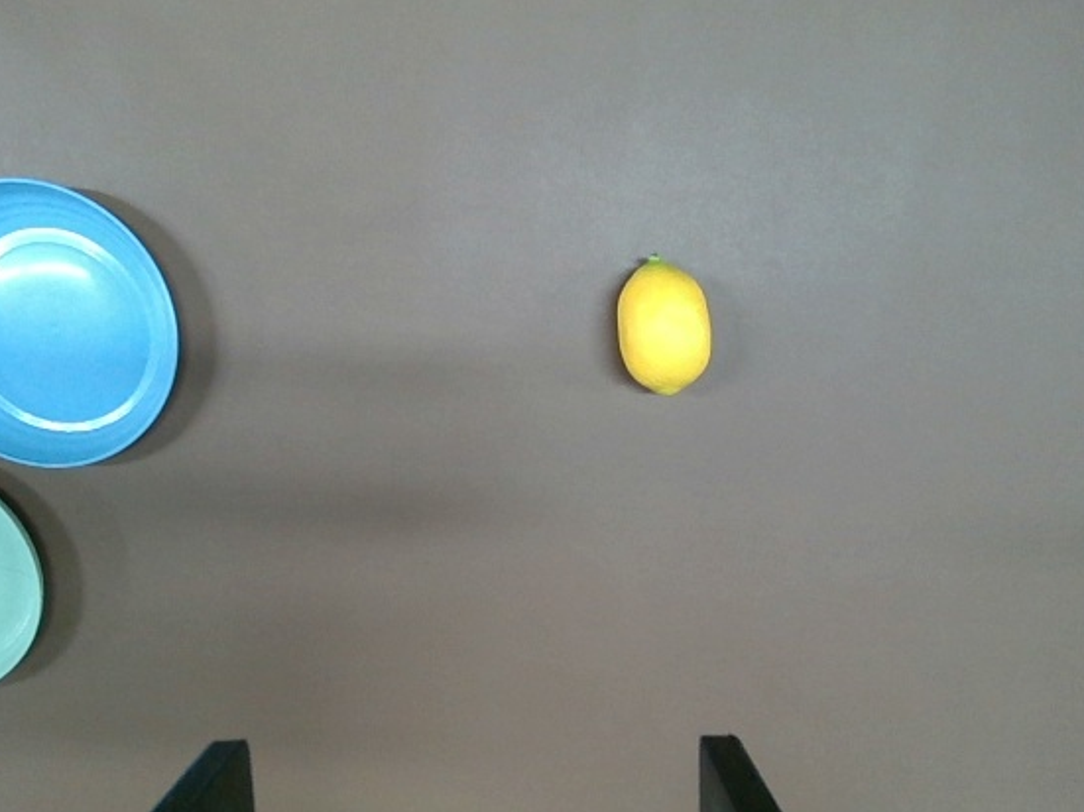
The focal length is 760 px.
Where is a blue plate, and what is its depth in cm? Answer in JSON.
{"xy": [36, 325], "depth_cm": 54.3}
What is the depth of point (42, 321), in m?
0.542
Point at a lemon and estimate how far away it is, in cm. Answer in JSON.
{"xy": [665, 321], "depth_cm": 48.7}
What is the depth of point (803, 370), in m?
0.552
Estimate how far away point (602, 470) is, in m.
0.572
